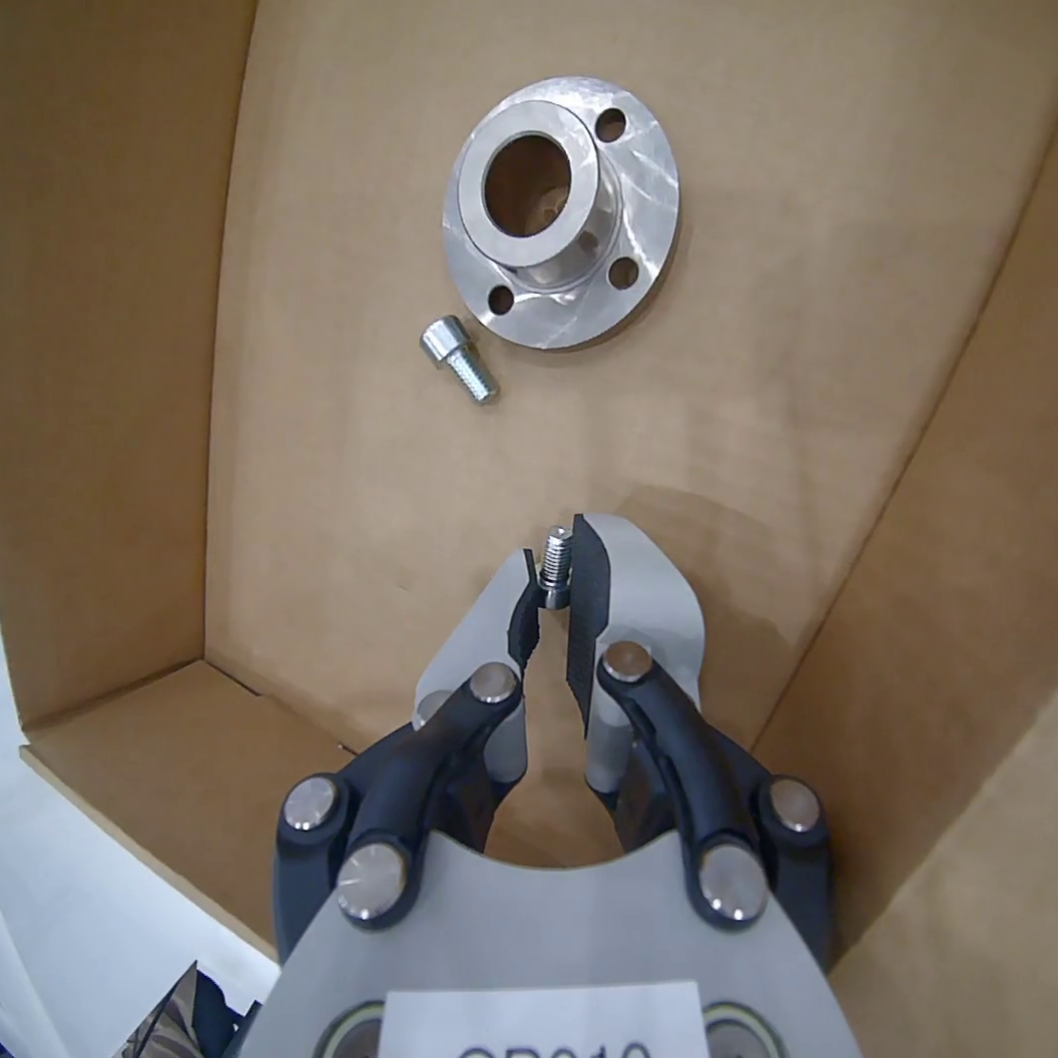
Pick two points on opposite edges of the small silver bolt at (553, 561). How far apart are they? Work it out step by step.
True size ≈ 2.0 cm
Edge pixels: (551, 609), (556, 526)
Size in pixels = √((556 - 551)² + (609 - 526)²) = 83 px
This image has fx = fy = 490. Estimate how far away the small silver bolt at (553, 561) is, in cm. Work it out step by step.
Distance = focal length · true size / size in pixels = 490 · 2.0 / 83 = 11.8 cm
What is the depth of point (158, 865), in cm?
12.3
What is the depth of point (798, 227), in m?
0.089
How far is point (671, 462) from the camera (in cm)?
11.0
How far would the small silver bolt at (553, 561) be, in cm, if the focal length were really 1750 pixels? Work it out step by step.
Distance = focal length · true size / size in pixels = 1750 · 2.0 / 83 = 42.2 cm
